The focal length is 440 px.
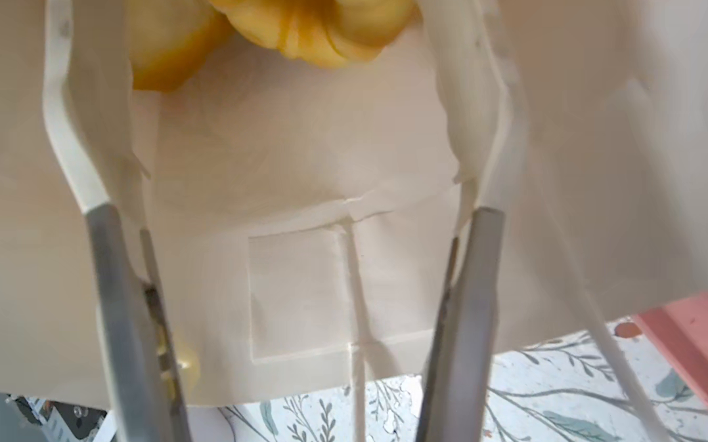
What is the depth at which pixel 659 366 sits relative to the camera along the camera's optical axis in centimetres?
18.6

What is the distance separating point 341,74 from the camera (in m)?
0.181

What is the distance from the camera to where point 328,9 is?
143 mm

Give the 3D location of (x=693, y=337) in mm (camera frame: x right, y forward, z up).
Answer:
(127, 178, -42)

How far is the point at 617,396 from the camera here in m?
0.191

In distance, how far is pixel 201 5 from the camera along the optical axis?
0.512 ft

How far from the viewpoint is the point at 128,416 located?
0.234 feet

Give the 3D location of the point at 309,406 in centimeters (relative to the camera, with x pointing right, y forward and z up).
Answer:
(-2.8, 25.5, -10.5)

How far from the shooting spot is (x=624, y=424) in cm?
19.0

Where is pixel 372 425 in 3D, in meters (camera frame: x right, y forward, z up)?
(0.010, 0.239, -0.107)

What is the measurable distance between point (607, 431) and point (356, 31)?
0.597 ft

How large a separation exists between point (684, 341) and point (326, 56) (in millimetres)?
165

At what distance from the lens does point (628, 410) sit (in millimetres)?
190

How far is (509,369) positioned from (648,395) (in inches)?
2.03

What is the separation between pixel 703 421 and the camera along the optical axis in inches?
7.09
